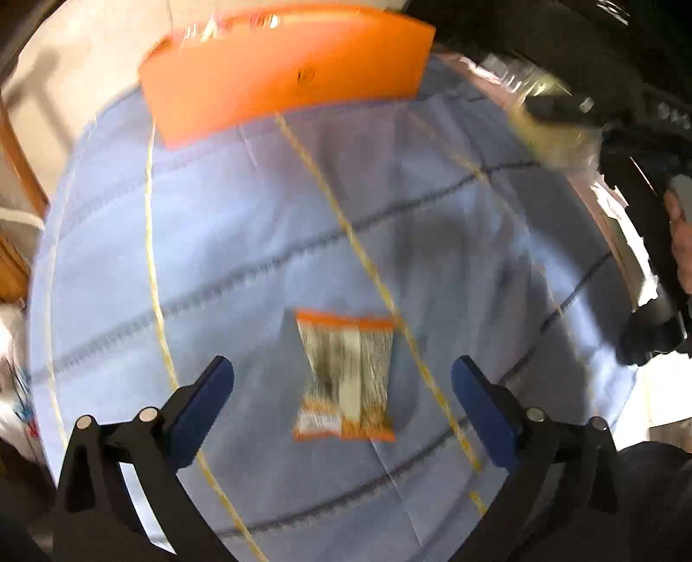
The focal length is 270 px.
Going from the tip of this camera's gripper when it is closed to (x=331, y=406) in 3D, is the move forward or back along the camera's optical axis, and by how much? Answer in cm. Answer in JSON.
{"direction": "forward", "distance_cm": 2.8}

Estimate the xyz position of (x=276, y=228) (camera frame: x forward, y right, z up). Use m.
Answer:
(0.201, -0.051, 0.045)

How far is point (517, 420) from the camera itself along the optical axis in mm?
61

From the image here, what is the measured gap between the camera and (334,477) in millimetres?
139

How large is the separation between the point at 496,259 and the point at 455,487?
187 mm

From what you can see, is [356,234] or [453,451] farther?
[356,234]

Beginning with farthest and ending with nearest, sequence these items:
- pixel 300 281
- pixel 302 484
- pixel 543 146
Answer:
pixel 543 146 > pixel 300 281 > pixel 302 484

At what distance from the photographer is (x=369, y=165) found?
0.227 meters

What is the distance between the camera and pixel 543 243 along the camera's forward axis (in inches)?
8.28

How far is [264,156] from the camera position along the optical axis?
0.222 metres

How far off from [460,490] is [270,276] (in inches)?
8.32

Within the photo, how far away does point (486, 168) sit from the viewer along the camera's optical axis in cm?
23.8

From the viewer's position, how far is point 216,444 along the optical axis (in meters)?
0.140

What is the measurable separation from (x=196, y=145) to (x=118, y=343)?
0.211m

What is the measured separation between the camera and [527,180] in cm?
24.1

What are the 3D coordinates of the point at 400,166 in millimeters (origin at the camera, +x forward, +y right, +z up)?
(229, 55, 112)

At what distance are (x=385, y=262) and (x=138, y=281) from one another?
20.4cm

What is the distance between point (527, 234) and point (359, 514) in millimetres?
278

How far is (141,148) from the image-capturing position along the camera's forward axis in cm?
22.8

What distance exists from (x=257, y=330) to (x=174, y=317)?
2.68 inches

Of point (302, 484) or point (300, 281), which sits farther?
point (300, 281)

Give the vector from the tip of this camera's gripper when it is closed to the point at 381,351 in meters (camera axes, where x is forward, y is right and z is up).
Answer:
(0.044, 0.027, -0.010)

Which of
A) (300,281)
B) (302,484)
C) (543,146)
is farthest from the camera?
(543,146)

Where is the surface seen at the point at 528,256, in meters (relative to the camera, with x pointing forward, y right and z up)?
(0.205, 0.176, 0.028)

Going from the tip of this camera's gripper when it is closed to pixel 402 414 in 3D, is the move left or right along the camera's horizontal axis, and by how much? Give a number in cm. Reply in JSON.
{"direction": "right", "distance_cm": 4.0}

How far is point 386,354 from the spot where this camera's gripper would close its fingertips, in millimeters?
54
